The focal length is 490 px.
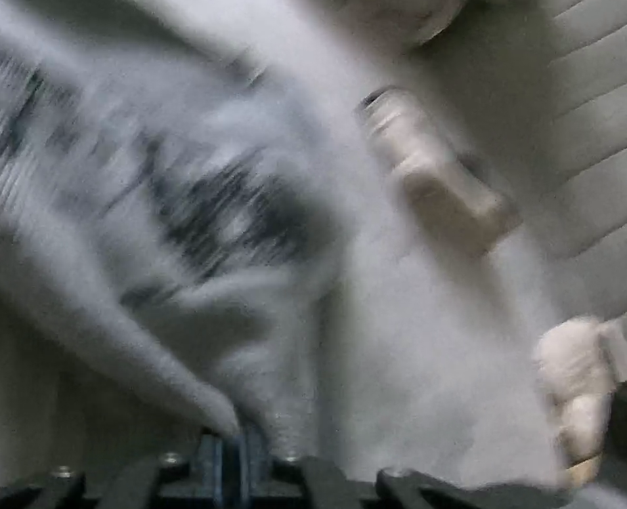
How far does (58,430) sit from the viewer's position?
140 millimetres

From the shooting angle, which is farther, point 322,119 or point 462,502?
point 322,119

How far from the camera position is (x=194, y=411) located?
0.467 ft

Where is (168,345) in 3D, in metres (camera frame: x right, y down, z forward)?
(-0.046, 0.029, 0.151)

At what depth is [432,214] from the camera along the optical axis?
520mm

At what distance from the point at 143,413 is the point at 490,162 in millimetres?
898

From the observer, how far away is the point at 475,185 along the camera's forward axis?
57.6 centimetres

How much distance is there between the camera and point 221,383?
0.499 ft

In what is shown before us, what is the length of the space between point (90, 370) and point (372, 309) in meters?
0.206

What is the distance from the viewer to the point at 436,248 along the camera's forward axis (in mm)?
490

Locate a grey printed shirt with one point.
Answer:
(129, 172)

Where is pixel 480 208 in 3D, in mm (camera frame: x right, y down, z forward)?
(188, -55, 529)

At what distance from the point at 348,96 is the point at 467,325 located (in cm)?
30.3

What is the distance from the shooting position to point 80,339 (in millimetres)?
140

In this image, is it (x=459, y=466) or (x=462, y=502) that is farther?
(x=459, y=466)

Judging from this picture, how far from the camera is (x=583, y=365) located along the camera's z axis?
0.559m

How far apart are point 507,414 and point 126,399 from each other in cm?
36.5

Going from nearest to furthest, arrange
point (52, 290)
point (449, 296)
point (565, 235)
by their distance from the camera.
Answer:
1. point (52, 290)
2. point (449, 296)
3. point (565, 235)
